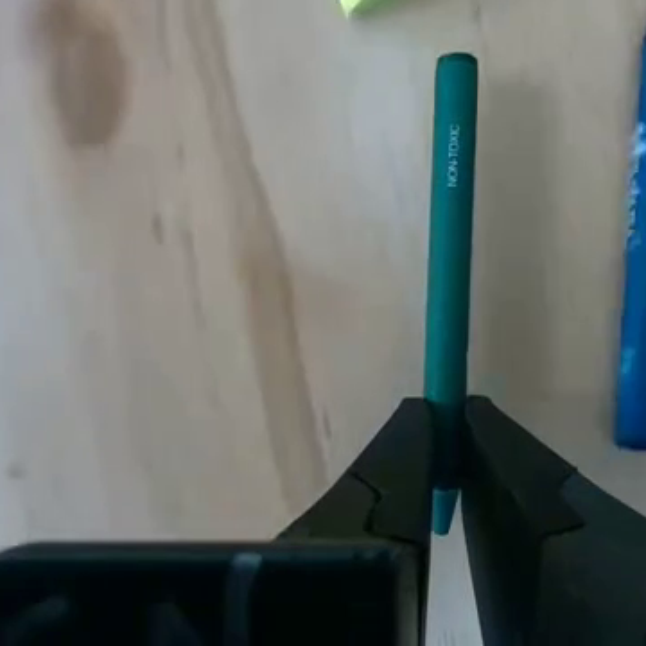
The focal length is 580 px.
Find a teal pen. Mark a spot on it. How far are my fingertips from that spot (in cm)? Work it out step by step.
Where the fingertips would meet: at (449, 429), depth ≈ 11.0 cm
Teal pen: at (456, 70), depth ≈ 9.8 cm
Forward = object depth - fingertip depth = 9.8 - 11.0 = -1.2 cm
Right of the fingertips ≈ 0.0 cm
Down from the fingertips ≈ -6.3 cm
Straight-line distance = √(forward² + right² + down²) = √((-1.2)² + 0.0² + (-6.3)²) = 6.4 cm
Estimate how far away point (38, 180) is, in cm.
12.4
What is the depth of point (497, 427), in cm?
9.1
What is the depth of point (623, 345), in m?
0.11
